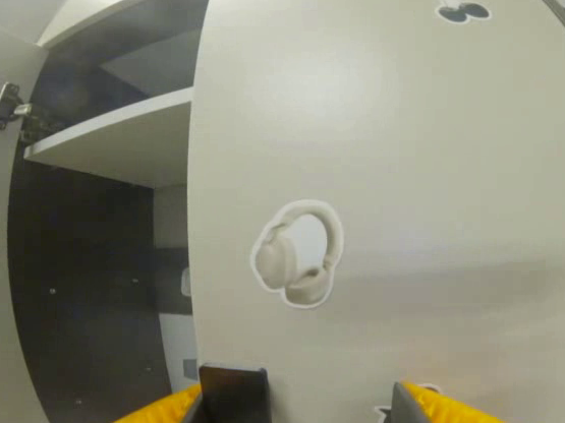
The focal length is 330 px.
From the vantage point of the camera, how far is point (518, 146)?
131 mm

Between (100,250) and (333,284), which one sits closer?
(333,284)

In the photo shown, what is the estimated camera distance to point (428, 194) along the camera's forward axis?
0.460 ft

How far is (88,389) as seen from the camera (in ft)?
0.97

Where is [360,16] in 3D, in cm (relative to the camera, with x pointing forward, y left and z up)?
(16.4, -4.4, 13.7)

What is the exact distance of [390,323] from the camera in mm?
136

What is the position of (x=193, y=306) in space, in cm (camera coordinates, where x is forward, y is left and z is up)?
(16.0, 4.7, -5.5)

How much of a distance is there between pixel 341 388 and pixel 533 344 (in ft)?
0.34

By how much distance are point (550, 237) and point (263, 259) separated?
0.14 meters

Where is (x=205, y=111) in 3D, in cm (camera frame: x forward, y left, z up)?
(17.5, 4.4, 6.5)

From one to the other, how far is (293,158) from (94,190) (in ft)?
1.13

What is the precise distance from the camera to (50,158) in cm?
29.5

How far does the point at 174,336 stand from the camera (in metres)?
0.48

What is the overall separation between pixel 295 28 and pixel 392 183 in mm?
123

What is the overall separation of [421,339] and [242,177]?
12.5 cm

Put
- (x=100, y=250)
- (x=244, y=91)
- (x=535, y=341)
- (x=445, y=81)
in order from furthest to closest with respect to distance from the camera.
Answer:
(x=100, y=250) → (x=244, y=91) → (x=445, y=81) → (x=535, y=341)

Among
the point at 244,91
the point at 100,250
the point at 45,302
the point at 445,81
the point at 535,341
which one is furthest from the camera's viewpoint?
the point at 100,250

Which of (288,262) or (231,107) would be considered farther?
(231,107)

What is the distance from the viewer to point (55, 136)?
0.27m

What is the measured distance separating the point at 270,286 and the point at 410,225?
0.241 feet

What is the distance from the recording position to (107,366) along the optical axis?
344 mm

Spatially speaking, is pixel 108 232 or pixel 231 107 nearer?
pixel 231 107

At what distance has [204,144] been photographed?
0.563ft
